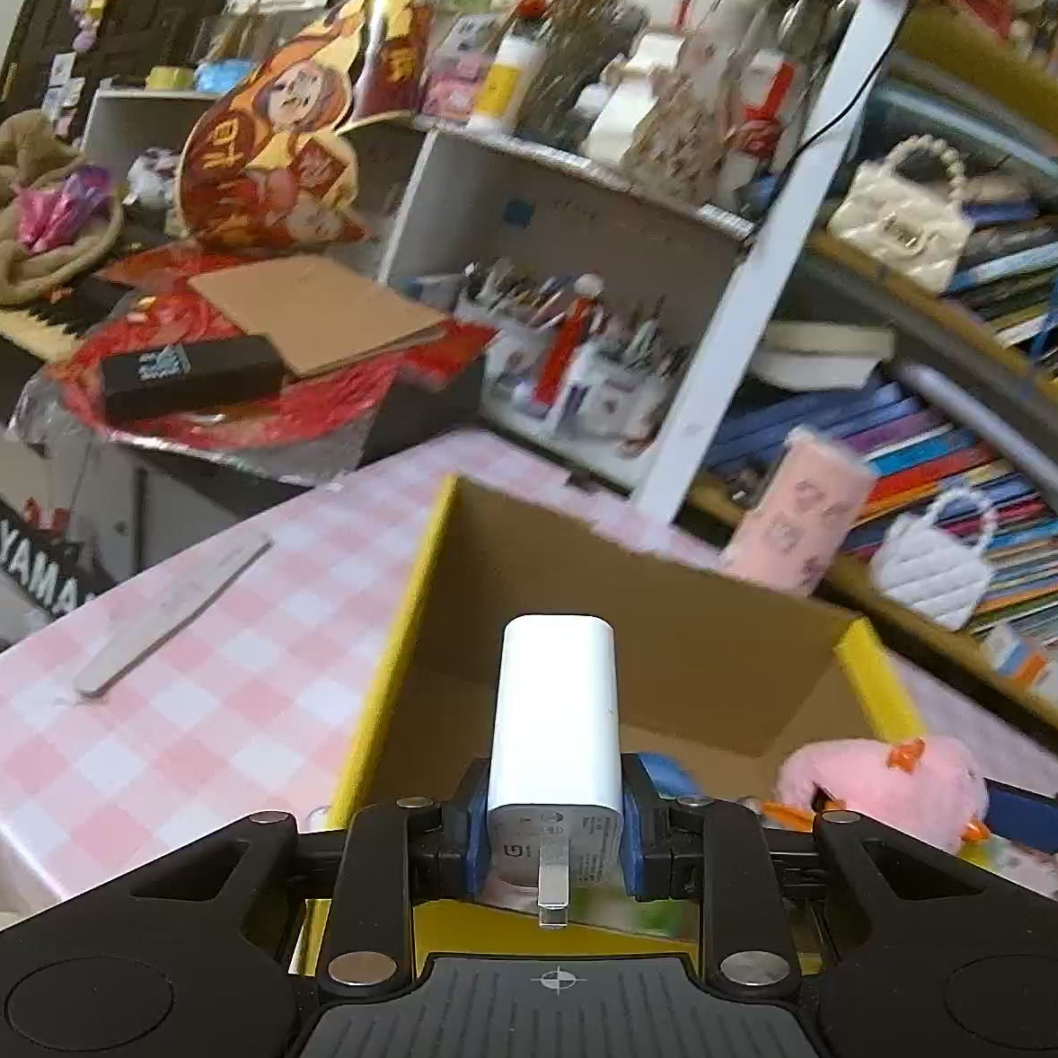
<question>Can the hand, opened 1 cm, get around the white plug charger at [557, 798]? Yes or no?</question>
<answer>no</answer>
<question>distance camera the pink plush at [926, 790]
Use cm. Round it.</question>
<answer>Approximately 18 cm.</answer>
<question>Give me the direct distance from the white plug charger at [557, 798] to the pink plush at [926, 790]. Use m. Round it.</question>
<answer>0.14 m or so.</answer>
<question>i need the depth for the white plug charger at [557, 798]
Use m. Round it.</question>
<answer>The white plug charger at [557, 798] sits about 0.12 m away.</answer>
